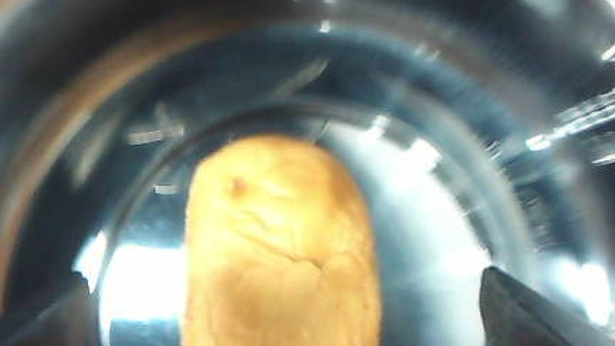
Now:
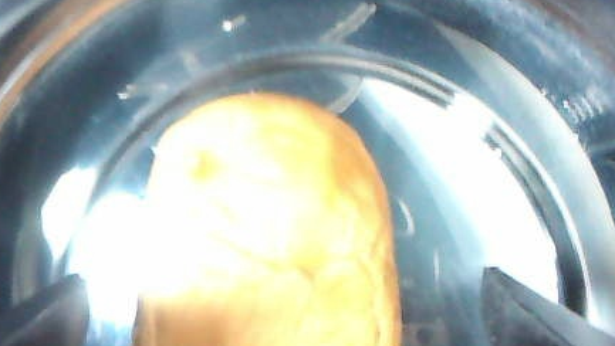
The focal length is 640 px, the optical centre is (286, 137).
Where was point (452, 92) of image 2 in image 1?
[410, 136]
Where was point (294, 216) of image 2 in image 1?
[306, 224]
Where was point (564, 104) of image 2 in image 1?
[493, 146]
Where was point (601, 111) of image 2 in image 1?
[519, 152]
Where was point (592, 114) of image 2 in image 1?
[513, 154]
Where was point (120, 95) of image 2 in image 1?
[146, 132]
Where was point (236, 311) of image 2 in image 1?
[267, 291]
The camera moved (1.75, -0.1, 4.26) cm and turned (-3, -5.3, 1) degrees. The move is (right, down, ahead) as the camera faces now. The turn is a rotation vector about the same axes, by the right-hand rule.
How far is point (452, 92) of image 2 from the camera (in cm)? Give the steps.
Same point in image 1: (410, 136)
Lens distortion: small
With the camera's turn undone = (410, 136) rotated by (3, 5.3, -1) degrees = (473, 99)
Shift in x = 473 − 452 = 21 px
Pixels from centre = 473 − 286 = 187 px
Depth = (focal length × move right − pixels from centre × move ahead) ÷ shift = (640 × 1.75 − 187 × 4.26) ÷ 21 = (1120 − 796.62) ÷ 21 = 323.38 ÷ 21 = 15.4 cm
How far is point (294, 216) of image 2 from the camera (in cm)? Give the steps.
Same point in image 1: (306, 224)
Lens distortion: small
With the camera's turn undone = (306, 224) rotated by (3, 5.3, -1) degrees = (367, 190)
Shift in x = 367 − 294 = 73 px
Pixels from centre = 367 − 286 = 81 px
Depth = (focal length × move right − pixels from centre × move ahead) ÷ shift = (640 × 1.75 − 81 × 4.26) ÷ 73 = (1120 − 345.06) ÷ 73 = 774.94 ÷ 73 = 10.6 cm
